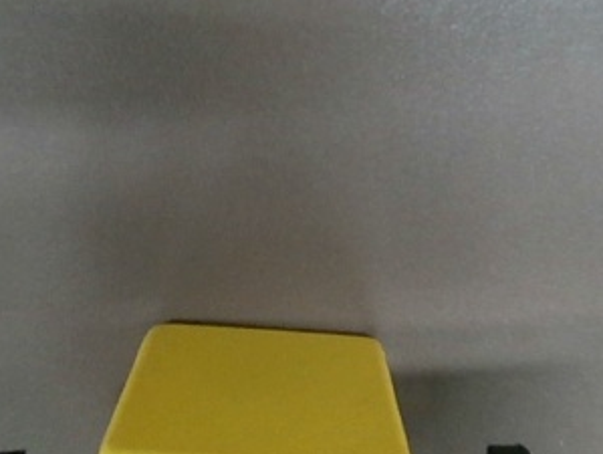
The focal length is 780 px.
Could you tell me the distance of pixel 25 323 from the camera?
16.5 centimetres

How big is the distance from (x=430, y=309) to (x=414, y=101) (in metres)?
0.044

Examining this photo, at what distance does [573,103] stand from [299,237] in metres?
0.061

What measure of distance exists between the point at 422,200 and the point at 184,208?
0.048m

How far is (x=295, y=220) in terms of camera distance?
6.25 inches

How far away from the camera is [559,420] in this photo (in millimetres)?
172

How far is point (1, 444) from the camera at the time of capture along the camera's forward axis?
17.3cm

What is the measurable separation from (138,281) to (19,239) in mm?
25

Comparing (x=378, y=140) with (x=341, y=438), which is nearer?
(x=341, y=438)

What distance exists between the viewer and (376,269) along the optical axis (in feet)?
0.531

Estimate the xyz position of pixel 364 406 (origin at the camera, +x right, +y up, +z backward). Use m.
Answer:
(0.011, -0.031, -0.140)

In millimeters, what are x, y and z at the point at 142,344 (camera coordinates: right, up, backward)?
(-32, -23, -159)

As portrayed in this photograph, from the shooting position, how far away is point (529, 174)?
156 mm

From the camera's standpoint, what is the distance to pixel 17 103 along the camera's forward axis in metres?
0.151

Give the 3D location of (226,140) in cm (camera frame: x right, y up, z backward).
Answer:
(-1.5, 1.7, -15.3)

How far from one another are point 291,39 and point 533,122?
0.165 ft

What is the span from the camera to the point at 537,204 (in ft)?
0.518

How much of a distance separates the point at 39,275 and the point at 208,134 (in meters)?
0.046

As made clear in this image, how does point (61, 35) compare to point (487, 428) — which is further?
point (487, 428)

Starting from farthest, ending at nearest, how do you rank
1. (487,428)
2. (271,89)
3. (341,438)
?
1. (487,428)
2. (271,89)
3. (341,438)

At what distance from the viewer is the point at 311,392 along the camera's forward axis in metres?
0.143

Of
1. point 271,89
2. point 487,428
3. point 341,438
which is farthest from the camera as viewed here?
point 487,428
